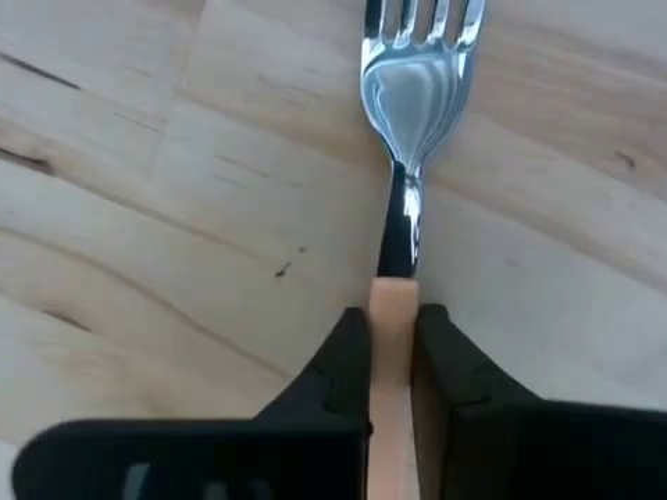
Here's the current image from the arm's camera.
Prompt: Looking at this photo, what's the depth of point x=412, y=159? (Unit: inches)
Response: 3.5 in

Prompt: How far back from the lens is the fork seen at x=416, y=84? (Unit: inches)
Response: 3.4 in

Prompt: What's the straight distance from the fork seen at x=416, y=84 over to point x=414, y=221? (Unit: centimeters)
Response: 2.7 cm

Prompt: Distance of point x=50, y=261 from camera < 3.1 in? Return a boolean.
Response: false

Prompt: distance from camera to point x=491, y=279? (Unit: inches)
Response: 3.9 in

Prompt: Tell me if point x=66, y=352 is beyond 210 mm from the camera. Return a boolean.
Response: false

